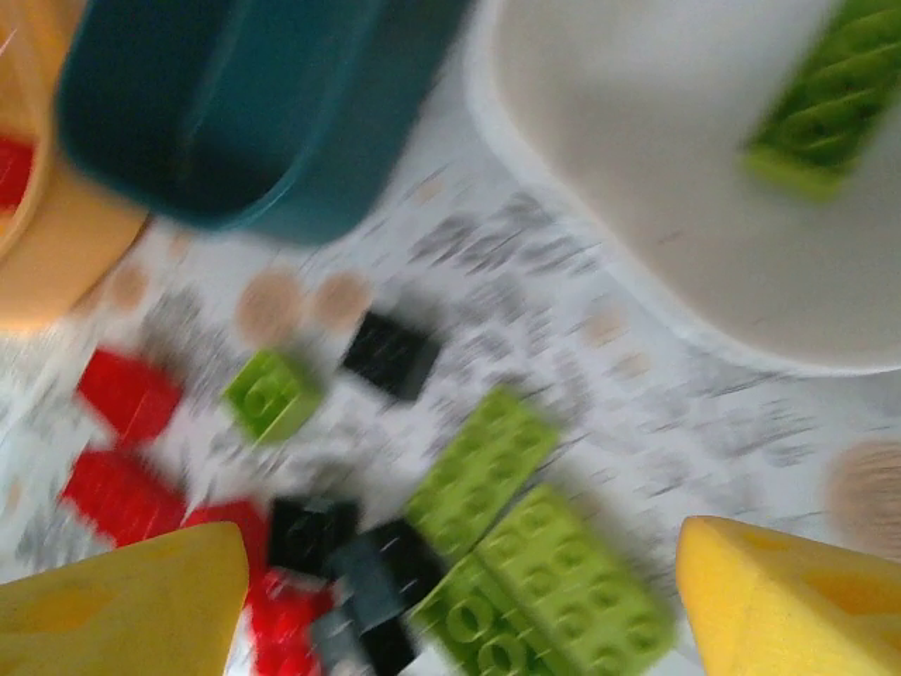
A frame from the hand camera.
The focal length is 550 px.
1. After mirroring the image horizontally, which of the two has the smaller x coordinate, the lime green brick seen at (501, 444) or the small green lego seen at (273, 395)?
the lime green brick
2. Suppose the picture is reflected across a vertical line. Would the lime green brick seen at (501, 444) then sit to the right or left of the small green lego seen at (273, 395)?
left
